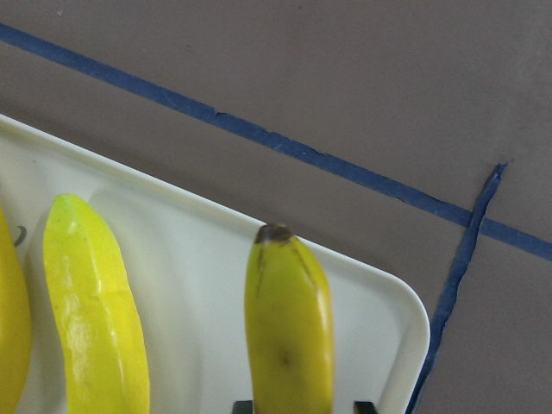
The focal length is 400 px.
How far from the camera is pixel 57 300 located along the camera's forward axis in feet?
0.664

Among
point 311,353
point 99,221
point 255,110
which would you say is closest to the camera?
point 311,353

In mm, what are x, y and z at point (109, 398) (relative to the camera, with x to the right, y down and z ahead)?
(-81, 91, 194)

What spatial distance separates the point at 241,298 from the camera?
23.0cm

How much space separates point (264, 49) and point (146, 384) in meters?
0.199

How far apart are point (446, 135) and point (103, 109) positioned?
203 mm

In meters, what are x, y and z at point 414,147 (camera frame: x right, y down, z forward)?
(0.082, -0.036, 0.238)

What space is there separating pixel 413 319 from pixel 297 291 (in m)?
0.103

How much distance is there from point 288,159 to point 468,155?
0.352 feet

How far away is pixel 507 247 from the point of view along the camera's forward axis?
23.6 centimetres

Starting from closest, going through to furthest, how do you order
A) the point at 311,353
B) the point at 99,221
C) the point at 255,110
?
1. the point at 311,353
2. the point at 99,221
3. the point at 255,110

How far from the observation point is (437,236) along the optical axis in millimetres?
236

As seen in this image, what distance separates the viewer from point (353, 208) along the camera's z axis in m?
0.236

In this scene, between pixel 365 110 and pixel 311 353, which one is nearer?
pixel 311 353

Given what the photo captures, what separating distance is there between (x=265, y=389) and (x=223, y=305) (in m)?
0.080

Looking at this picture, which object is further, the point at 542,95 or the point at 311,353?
the point at 542,95

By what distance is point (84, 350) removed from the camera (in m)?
0.196

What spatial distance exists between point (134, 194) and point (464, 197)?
0.193 m

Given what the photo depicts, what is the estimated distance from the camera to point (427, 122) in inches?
9.40

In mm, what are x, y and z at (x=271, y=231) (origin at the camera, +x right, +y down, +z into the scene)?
(-2, 9, 170)

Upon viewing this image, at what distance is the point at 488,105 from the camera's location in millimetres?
240

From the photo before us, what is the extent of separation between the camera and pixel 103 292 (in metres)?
0.202

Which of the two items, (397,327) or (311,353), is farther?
(397,327)
